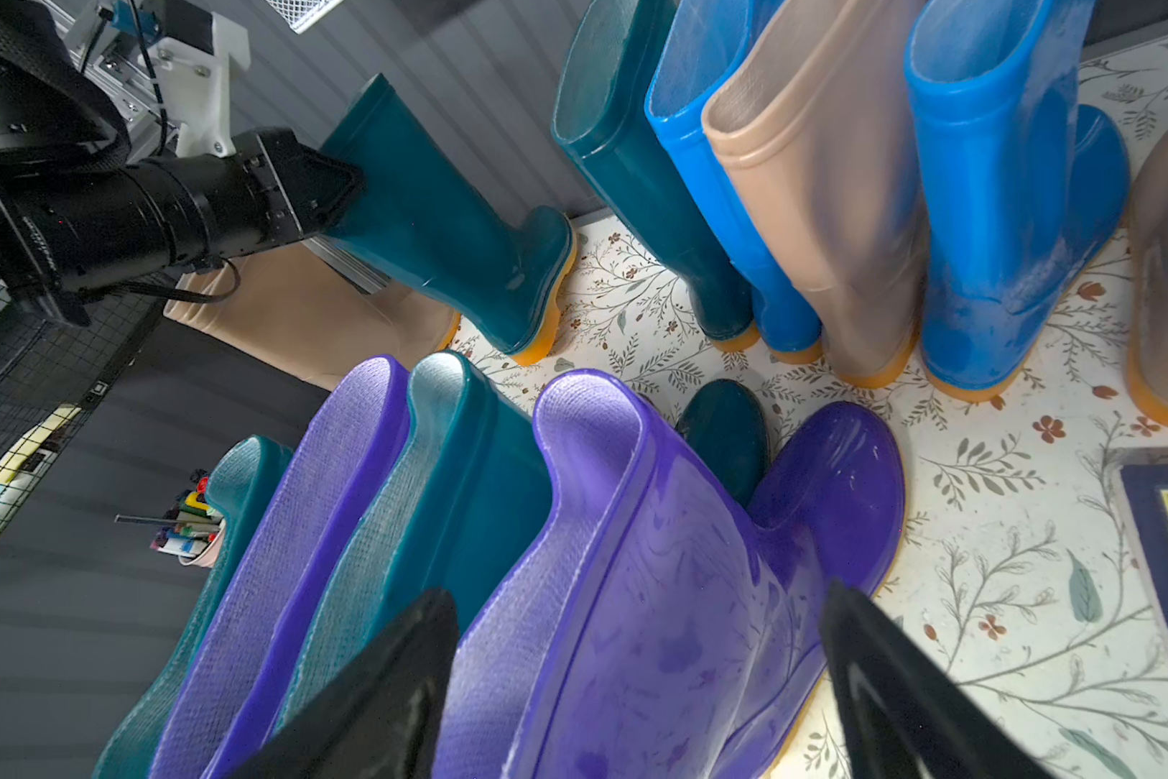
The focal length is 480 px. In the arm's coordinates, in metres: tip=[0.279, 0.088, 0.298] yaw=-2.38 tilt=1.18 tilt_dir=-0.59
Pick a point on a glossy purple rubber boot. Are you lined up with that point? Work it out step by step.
Glossy purple rubber boot: pixel (641, 660)
Spot straight below the gripper: (867, 706)
Offset right in the picture ≈ -0.033 m
Offset up in the picture ≈ 0.000 m
Picture right, in the arm's axes = (cos(yaw), sin(yaw)) = (cos(-2.38), sin(-2.38)) = (-0.724, -0.690)
Picture up, in the arm's axes = (-sin(yaw), cos(yaw)) = (0.690, -0.724)
Move = offset right · picture right + offset up · picture up = -0.033 · (-0.724, -0.690) + 0.000 · (0.690, -0.724) = (0.024, 0.023) m
Target = tip + move = (0.279, 0.088) + (0.024, 0.023) = (0.303, 0.111) m
Length of the move = √(0.024² + 0.023²) = 0.033 m
Lined up (within 0.02 m)? 0.033 ≥ 0.02, so no
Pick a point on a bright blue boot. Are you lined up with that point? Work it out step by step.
Bright blue boot: pixel (1023, 160)
Spot straight below the gripper: (867, 706)
Offset right in the picture ≈ 0.125 m
Offset up in the picture ≈ 0.142 m
Picture right, in the arm's axes = (cos(yaw), sin(yaw)) = (cos(-2.38), sin(-2.38)) = (-0.724, -0.690)
Picture up, in the arm's axes = (-sin(yaw), cos(yaw)) = (0.690, -0.724)
Move = offset right · picture right + offset up · picture up = 0.125 · (-0.724, -0.690) + 0.142 · (0.690, -0.724) = (0.007, -0.189) m
Target = tip + move = (0.279, 0.088) + (0.007, -0.189) = (0.286, -0.101) m
Length of the move = √(0.007² + (-0.189)²) = 0.189 m
Lined up (within 0.02 m)? 0.189 ≥ 0.02, so no
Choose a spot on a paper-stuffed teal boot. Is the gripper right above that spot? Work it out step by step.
Paper-stuffed teal boot: pixel (420, 226)
Spot straight below the gripper: (867, 706)
Offset right in the picture ≈ -0.272 m
Offset up in the picture ≈ 0.330 m
Picture right, in the arm's axes = (cos(yaw), sin(yaw)) = (cos(-2.38), sin(-2.38)) = (-0.724, -0.690)
Picture up, in the arm's axes = (-sin(yaw), cos(yaw)) = (0.690, -0.724)
Move = offset right · picture right + offset up · picture up = -0.272 · (-0.724, -0.690) + 0.330 · (0.690, -0.724) = (0.425, -0.051) m
Target = tip + move = (0.279, 0.088) + (0.425, -0.051) = (0.704, 0.037) m
Length of the move = √(0.425² + (-0.051)²) = 0.428 m
Lined up (within 0.02 m)? 0.428 ≥ 0.02, so no
